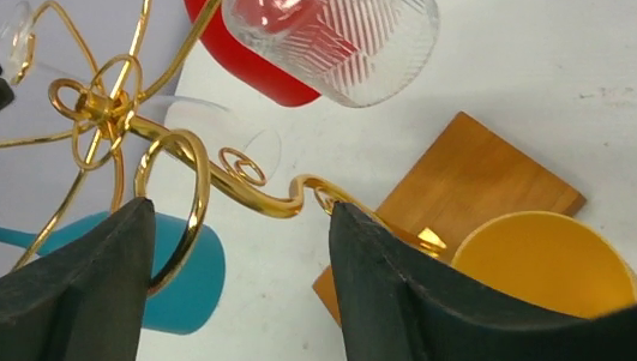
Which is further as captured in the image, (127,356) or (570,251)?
(570,251)

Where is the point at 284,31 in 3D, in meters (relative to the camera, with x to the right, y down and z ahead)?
(-0.013, -0.056, 0.194)

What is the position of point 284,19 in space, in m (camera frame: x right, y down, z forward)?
(-0.013, -0.060, 0.190)

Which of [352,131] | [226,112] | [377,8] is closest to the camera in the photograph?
[377,8]

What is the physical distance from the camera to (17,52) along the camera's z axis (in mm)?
288

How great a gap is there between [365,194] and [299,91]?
20.1cm

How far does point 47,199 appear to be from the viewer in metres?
0.674

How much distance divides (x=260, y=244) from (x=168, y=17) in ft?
1.404

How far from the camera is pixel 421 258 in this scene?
104 millimetres

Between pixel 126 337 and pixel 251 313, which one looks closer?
pixel 126 337

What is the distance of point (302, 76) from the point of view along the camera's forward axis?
222mm

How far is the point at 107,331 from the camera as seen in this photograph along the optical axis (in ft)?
0.322

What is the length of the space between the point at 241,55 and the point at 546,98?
10.43 inches

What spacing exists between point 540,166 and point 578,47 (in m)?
0.109

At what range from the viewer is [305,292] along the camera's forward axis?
1.760 ft

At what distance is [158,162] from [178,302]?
0.461 m

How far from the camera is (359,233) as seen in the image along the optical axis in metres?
0.119

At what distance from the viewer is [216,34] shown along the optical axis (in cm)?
30.3

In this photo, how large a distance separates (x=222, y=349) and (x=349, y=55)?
1.493 ft

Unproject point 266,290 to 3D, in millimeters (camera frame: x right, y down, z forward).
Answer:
(-57, 118, 566)

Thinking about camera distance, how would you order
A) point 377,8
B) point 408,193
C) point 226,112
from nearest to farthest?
point 377,8 < point 408,193 < point 226,112

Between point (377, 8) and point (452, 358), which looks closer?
point (452, 358)

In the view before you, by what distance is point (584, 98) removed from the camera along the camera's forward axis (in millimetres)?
427
